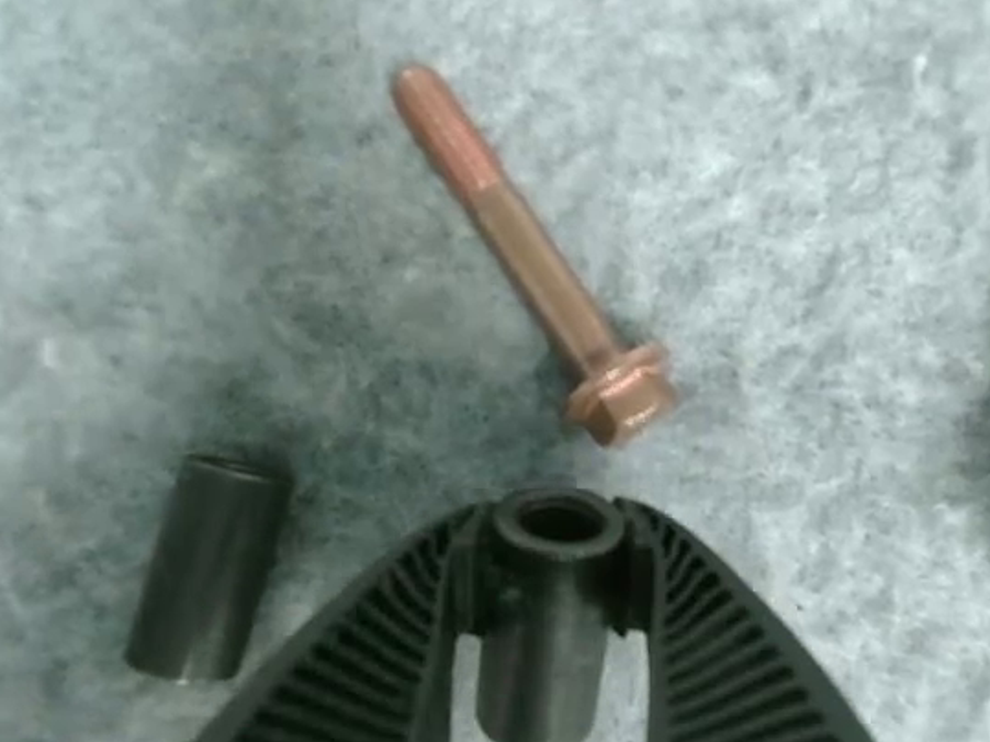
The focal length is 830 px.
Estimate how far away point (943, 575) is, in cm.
13.1
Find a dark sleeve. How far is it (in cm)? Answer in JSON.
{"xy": [540, 645], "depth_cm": 10.9}
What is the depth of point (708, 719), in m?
0.083
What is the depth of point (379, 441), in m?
0.141
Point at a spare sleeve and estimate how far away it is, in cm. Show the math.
Position in the image: (210, 568)
Edge pixels: (177, 680), (242, 460)
Span in pixels = sqrt((242 - 177)^2 + (680 - 460)^2) = 229 px
Real span: about 3.5 cm
Depth = focal length * real span / span in pixels = 830 * 3.5 / 229 = 12.7 cm
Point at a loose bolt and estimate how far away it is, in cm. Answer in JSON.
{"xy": [522, 252], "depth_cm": 13.7}
